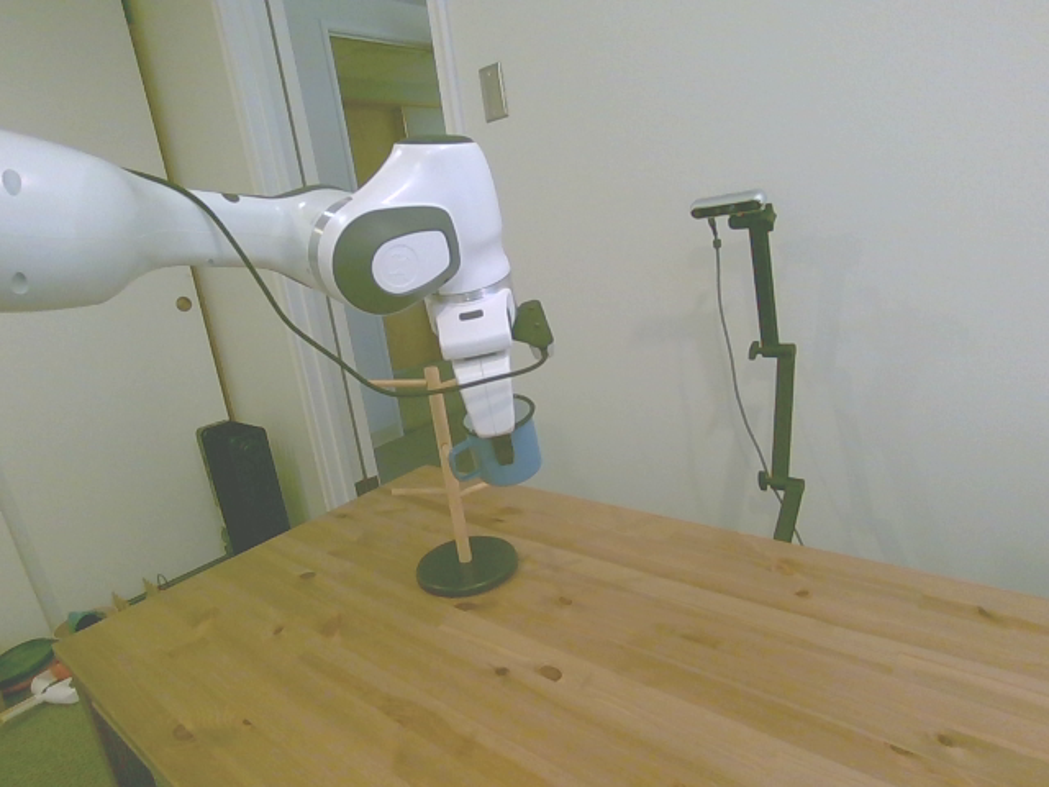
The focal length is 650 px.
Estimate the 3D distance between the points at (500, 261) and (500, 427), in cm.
15.2
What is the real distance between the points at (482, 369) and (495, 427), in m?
0.056
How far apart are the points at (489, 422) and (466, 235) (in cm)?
16.5
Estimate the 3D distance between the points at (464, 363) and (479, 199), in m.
0.141
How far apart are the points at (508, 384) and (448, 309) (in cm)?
9.0
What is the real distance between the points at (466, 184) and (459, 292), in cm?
9.4
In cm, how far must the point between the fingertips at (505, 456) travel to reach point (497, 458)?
1.4
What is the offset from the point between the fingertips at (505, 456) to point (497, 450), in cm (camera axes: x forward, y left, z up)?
-1.9, 0.8, 0.9
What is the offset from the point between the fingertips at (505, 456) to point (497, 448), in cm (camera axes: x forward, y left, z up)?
-2.0, 0.8, 1.1
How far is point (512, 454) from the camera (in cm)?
71.7
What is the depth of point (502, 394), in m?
0.575
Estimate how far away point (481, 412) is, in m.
0.580
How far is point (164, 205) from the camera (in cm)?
49.1
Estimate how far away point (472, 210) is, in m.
0.551
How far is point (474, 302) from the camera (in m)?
0.586
